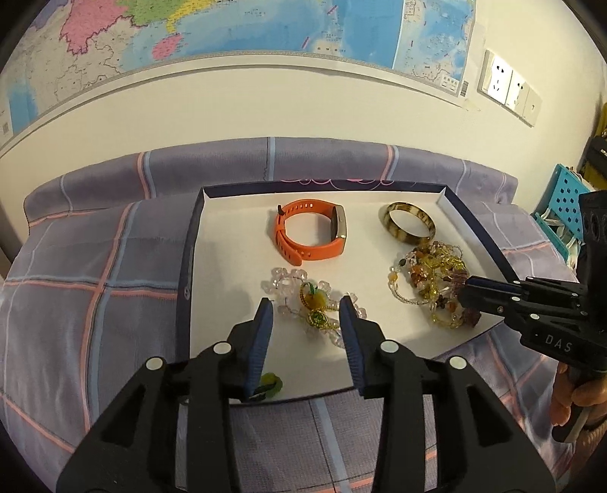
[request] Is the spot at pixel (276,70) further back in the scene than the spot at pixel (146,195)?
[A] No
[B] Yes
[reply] [A] No
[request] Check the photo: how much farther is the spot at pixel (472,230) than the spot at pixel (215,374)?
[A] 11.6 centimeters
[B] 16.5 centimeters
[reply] [B] 16.5 centimeters
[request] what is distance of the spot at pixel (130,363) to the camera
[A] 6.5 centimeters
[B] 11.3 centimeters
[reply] [B] 11.3 centimeters
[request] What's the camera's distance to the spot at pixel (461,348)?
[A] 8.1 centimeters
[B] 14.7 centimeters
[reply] [B] 14.7 centimeters
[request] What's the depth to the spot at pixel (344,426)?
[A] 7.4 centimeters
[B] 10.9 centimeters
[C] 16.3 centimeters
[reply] [B] 10.9 centimeters
